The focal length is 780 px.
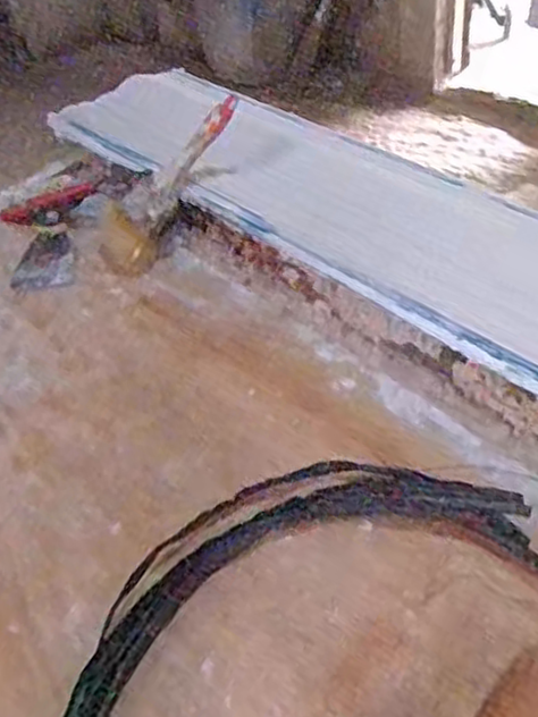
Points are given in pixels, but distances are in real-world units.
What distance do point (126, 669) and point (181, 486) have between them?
13.5 centimetres

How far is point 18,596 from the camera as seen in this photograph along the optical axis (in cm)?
51.2

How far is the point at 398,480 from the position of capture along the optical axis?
55.6cm

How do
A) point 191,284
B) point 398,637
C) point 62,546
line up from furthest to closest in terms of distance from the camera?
point 191,284 > point 62,546 > point 398,637

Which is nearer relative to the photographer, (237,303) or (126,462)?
(126,462)

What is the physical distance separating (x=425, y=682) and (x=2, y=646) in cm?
23.9

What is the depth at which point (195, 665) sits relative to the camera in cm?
47.2

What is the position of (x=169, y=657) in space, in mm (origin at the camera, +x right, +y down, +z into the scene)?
(-56, 162, 476)

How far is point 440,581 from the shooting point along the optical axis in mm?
509

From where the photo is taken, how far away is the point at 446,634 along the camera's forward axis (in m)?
0.488

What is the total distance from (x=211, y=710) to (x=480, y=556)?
184 millimetres

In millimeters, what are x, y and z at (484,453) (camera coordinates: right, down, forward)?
(151, 63, 582)

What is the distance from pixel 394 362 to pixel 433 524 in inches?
5.86

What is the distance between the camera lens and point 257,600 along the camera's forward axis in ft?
1.636

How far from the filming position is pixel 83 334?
700 millimetres

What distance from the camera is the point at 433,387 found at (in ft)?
2.030

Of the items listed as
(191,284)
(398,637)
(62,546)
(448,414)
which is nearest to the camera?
(398,637)

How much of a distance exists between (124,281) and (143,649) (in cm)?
36.5

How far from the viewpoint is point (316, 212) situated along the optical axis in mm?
753

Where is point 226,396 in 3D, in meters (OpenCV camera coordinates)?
(-0.034, 0.027, 0.636)

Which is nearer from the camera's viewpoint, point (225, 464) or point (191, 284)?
point (225, 464)

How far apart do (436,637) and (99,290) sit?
425 millimetres
